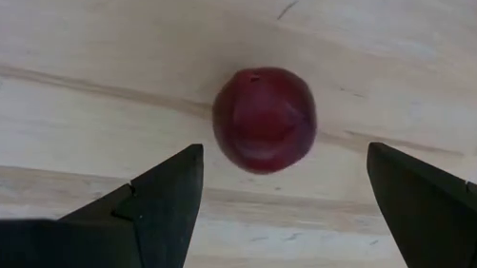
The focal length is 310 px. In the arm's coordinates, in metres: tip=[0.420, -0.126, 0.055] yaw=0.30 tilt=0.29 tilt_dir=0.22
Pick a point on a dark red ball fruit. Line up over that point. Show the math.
Dark red ball fruit: at (264, 119)
Where the gripper would land: (268, 132)
Offset right in the picture ≈ -0.001 m
Offset up in the picture ≈ 0.006 m
Picture right, in the arm's axes = (cos(yaw), sin(yaw)) = (cos(0.30), sin(0.30)) = (0.955, 0.296)
Picture up, in the arm's axes = (-sin(yaw), cos(yaw)) = (-0.296, 0.955)
Move = offset right × picture right + offset up × picture up = -0.001 × (0.955, 0.296) + 0.006 × (-0.296, 0.955) = (-0.003, 0.005) m
Target = tip + move = (0.420, -0.126) + (-0.003, 0.005) = (0.417, -0.121) m
Length of the move = √((-0.003)² + 0.005²) = 0.006 m
Lined up before moving (within 0.02 m)? 0.006 < 0.02, so yes
